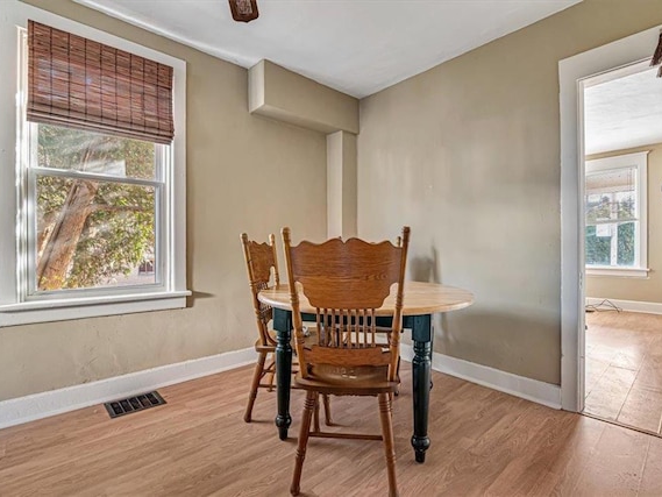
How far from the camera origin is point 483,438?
1801 millimetres

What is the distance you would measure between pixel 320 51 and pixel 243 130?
2.94 feet

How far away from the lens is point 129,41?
2399 mm

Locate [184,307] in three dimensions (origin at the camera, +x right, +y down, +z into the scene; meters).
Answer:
(-1.11, 0.45, 2.66)

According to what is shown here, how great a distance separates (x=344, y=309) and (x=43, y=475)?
1.55 m

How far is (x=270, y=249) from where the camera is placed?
7.81 ft

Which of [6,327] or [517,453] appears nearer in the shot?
[517,453]

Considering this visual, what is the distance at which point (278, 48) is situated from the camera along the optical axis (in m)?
2.67

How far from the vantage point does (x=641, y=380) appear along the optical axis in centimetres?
251

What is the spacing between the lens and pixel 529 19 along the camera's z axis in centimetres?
226

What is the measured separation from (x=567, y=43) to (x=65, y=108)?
3.11 meters

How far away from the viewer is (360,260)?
132 cm

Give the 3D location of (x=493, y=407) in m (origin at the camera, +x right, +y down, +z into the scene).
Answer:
(1.03, 1.00, 2.15)

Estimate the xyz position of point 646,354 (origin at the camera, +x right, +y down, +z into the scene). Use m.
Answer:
(2.89, 0.97, 3.09)

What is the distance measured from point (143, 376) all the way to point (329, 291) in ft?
6.07

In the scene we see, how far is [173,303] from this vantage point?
2.60 metres

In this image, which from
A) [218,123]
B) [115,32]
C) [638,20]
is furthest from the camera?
[218,123]

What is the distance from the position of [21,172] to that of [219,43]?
1.57 meters

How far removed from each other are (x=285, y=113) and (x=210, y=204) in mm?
1030

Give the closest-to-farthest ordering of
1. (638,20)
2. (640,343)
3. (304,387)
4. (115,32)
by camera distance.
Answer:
(304,387) < (638,20) < (115,32) < (640,343)

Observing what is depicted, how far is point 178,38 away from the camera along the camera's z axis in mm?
2599

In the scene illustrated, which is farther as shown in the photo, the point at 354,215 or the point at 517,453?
the point at 354,215

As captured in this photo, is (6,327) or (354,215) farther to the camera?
(354,215)
